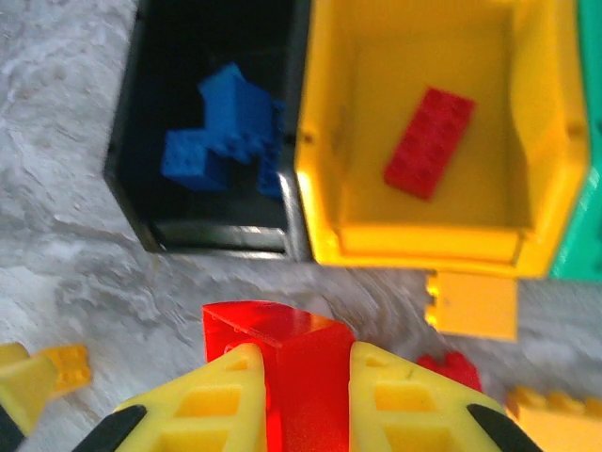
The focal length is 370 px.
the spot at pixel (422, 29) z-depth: 0.251 metres.
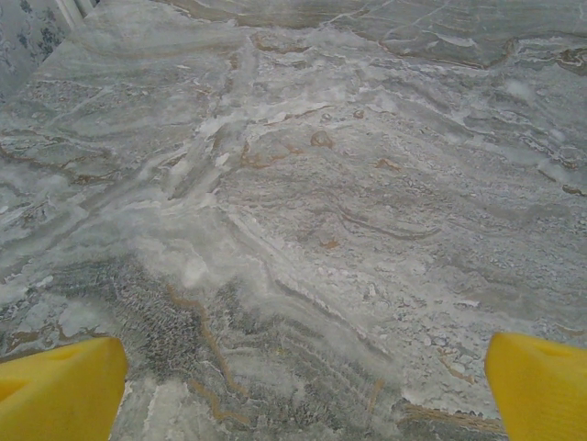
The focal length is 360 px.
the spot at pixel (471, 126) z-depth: 0.221 metres.
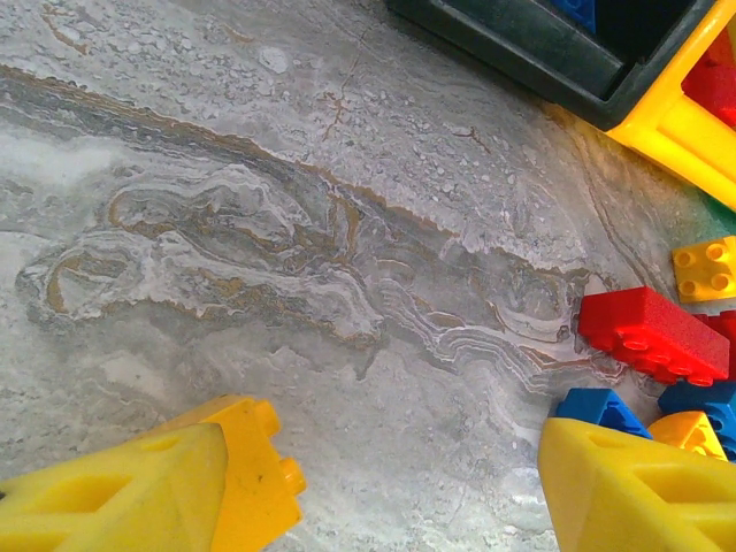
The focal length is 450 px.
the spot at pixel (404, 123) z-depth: 0.184 metres.
